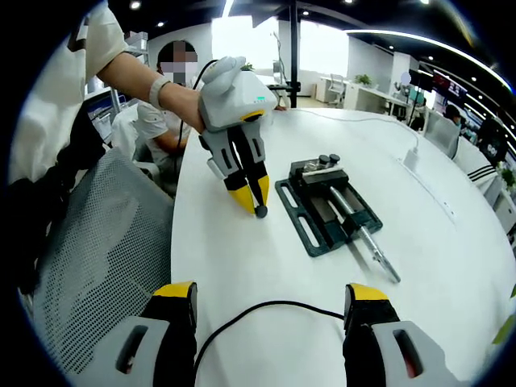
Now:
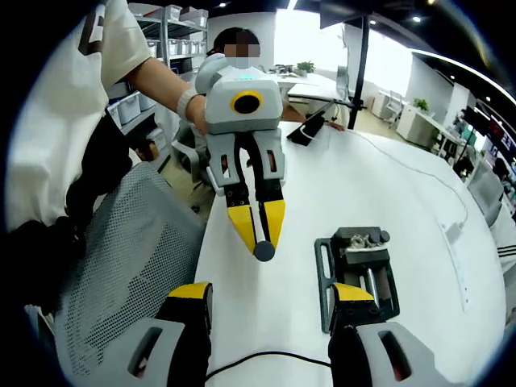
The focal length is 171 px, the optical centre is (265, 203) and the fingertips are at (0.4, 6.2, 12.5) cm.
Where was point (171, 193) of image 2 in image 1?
[141, 174]
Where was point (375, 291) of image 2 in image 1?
[345, 202]
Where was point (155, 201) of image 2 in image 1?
[127, 182]
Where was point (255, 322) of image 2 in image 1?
[246, 275]
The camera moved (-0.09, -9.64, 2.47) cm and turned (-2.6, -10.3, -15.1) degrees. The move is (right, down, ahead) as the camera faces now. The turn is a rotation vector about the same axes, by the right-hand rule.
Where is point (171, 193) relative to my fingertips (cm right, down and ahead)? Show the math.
Same point in image 1: (141, 174)
Lens distortion: too large to triangulate
Estimated depth ≈ 24.1 cm
Right of the camera ≈ -14.9 cm
Down from the camera ≈ -1.5 cm
From the fingertips = (right, down, depth) - fingertips = (-14.9, -1.5, 24.1) - (0.4, 6.2, 12.5) = (-15.3, -7.7, 11.6) cm
Would closing now pinch that exact spot? no
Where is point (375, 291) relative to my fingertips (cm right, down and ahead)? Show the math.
Same point in image 1: (345, 202)
Lens distortion: too large to triangulate
Estimated depth ≈ 17.1 cm
Right of the camera ≈ 14.6 cm
Down from the camera ≈ 11.7 cm
From the fingertips = (right, down, depth) - fingertips = (14.6, 11.7, 17.1) - (0.4, 6.2, 12.5) = (14.2, 5.5, 4.6) cm
Would closing now pinch that exact spot? no
